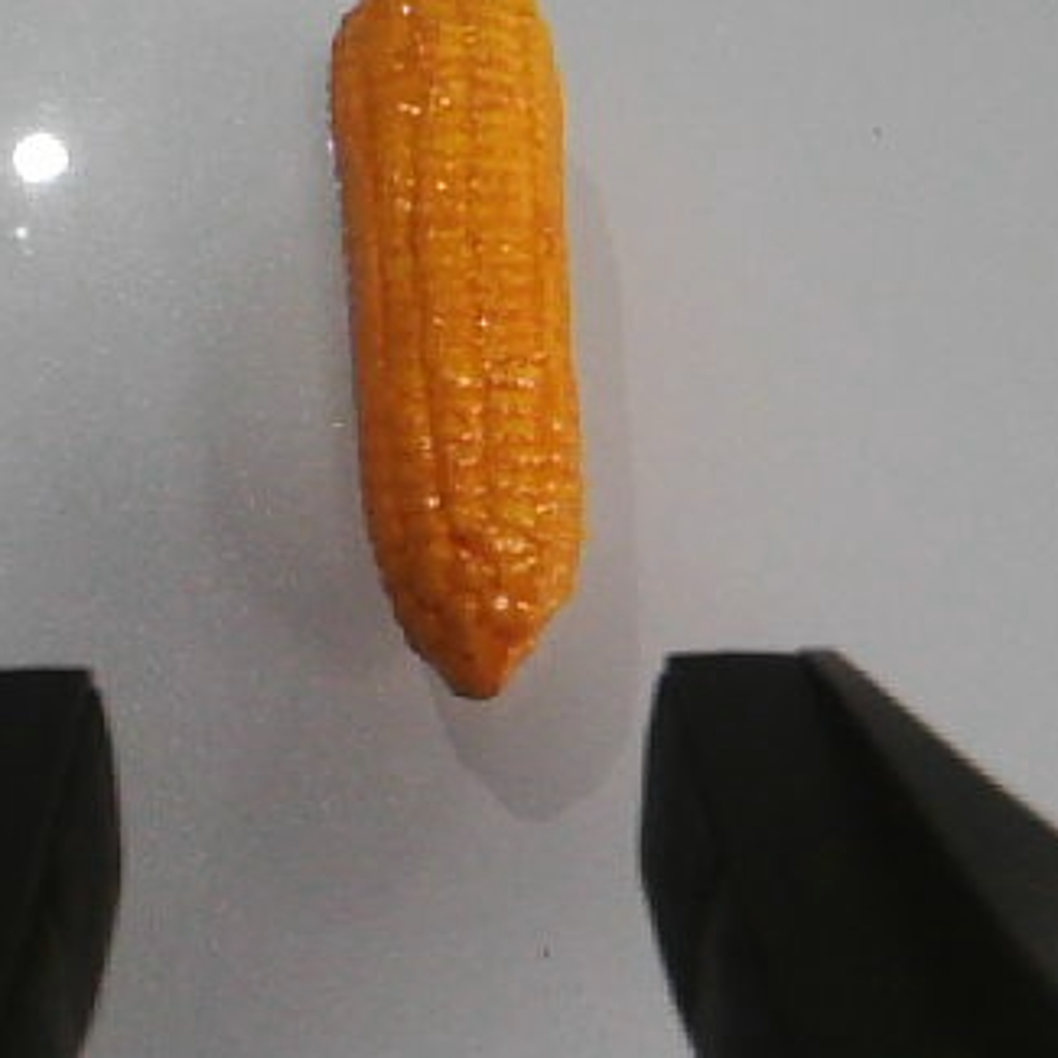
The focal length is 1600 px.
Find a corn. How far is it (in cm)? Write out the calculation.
Position in the image: (441, 60)
Edges: (354, 336), (568, 324)
Size in pixels = √((568 - 354)² + (336 - 324)²) = 214 px
Physical size ≈ 3.7 cm
Depth = focal length · physical size / size in pixels = 1600 · 3.7 / 214 = 27.7 cm
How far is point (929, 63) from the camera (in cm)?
33.3
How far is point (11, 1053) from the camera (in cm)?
7.9
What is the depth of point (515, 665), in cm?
26.7
